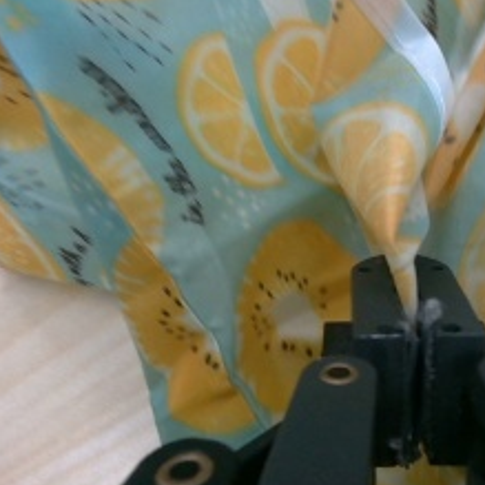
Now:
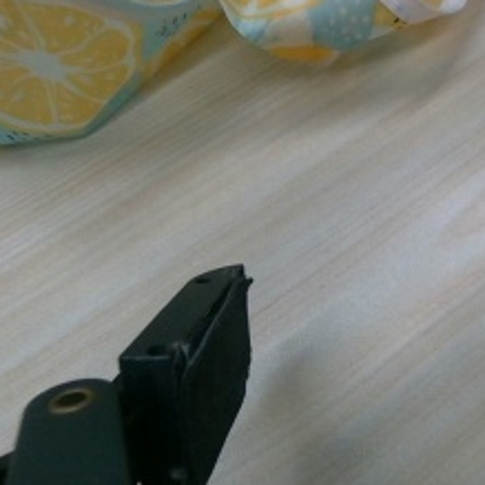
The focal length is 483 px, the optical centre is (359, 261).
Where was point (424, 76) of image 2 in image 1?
out of view
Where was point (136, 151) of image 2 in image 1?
out of view
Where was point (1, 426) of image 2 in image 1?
out of view
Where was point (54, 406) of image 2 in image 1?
on the gripper
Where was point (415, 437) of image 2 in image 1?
out of view
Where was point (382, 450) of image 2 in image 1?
out of view
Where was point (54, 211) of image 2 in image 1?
out of view
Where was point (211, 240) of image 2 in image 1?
out of view
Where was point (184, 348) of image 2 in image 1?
on the gripper
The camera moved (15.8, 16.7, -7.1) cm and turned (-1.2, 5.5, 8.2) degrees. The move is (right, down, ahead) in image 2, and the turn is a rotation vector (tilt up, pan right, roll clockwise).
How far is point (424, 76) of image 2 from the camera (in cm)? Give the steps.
Match in image 1: out of view, so can't triangulate
Depth ≈ 15.7 cm
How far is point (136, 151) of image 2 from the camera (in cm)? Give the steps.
Match in image 1: out of view, so can't triangulate
Depth ≈ 14.9 cm
